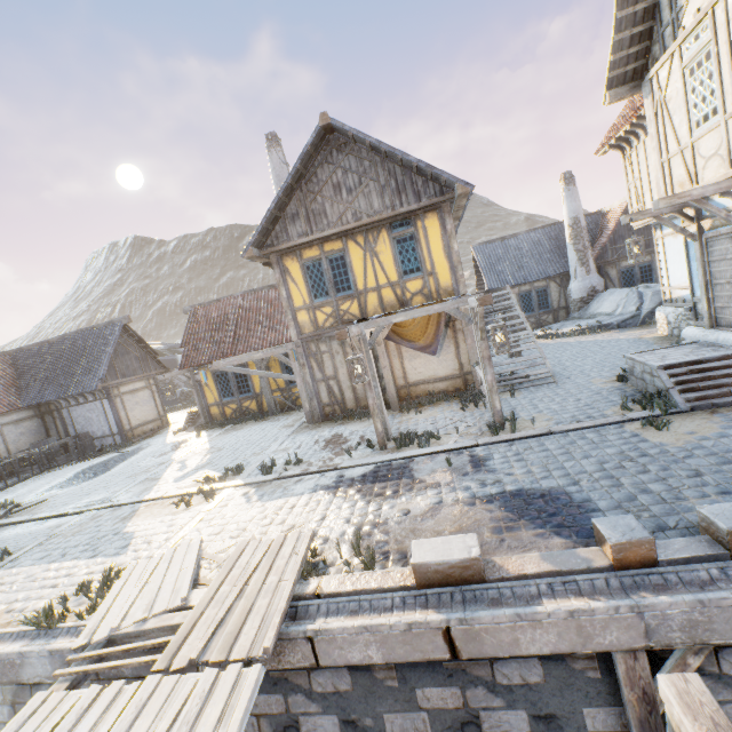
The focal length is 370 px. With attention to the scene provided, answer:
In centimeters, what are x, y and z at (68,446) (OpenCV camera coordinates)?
(-1350, 365, 1658)

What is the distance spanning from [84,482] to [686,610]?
51.8 feet

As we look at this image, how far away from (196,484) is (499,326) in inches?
328

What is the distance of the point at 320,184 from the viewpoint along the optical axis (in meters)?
11.2

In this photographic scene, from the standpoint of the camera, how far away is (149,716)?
10.2 ft

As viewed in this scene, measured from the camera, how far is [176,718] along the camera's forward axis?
9.95ft

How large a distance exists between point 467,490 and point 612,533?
2459mm

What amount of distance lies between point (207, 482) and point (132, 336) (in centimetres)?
1366

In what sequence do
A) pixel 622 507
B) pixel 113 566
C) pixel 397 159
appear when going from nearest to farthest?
pixel 622 507, pixel 113 566, pixel 397 159

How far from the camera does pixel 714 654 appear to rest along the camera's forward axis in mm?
3342

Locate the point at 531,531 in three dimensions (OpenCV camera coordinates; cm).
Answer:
(209, 209, 462)

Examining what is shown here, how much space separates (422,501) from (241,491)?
4444 mm

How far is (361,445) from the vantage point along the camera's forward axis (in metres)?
9.38

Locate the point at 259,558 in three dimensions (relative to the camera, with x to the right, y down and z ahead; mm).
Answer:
(-1452, 2616, 4969)

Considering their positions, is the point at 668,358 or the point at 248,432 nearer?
the point at 668,358

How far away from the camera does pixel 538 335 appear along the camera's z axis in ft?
62.2

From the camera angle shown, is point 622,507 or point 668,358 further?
point 668,358

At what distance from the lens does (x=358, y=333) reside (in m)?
8.03

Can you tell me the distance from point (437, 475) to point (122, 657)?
5042 mm

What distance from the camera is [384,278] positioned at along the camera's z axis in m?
11.6

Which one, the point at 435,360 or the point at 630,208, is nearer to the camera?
the point at 435,360

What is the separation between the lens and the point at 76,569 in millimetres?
6559

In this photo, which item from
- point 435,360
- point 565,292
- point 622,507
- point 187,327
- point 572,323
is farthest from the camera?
point 565,292
